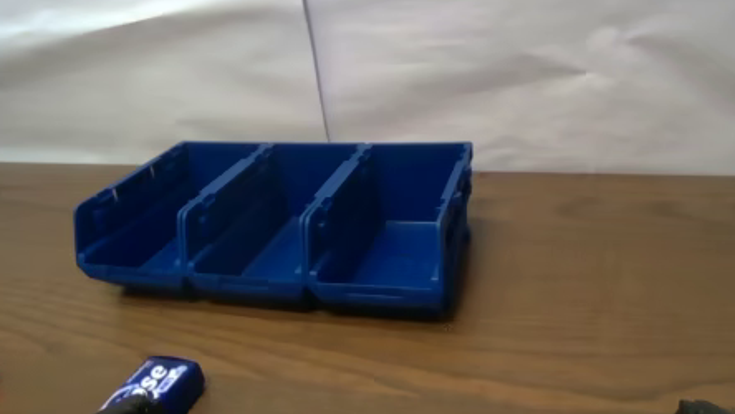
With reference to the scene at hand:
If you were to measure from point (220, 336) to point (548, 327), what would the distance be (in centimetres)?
23.5

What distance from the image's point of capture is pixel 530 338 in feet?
1.165

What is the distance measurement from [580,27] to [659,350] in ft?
1.016

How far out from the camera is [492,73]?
54.0 cm

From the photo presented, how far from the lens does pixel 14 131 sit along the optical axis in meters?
0.812

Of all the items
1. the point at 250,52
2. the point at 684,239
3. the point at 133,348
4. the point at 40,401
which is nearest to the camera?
the point at 40,401

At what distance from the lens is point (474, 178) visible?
605 mm

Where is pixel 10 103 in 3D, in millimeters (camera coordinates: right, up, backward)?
(-477, 138, -789)

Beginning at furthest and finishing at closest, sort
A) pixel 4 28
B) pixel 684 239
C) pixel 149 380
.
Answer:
pixel 4 28, pixel 684 239, pixel 149 380

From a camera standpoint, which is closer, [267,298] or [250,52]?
[267,298]

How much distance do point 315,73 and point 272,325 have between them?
306mm

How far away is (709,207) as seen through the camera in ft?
1.574

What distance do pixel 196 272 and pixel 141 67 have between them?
0.372 metres

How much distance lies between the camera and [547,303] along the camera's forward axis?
0.386m

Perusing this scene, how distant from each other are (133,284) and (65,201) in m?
0.303

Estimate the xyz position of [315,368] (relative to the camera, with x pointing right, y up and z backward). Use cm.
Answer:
(-3.4, -10.7, -35.9)

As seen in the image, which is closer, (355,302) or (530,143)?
(355,302)

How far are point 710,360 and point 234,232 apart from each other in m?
0.362

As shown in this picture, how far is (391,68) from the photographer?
0.574 metres

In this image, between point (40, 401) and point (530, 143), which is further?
point (530, 143)

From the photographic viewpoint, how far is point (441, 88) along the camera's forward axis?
0.565 meters

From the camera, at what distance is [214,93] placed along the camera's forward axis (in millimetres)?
664

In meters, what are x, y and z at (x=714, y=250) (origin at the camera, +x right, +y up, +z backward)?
(0.285, -0.036, -0.416)
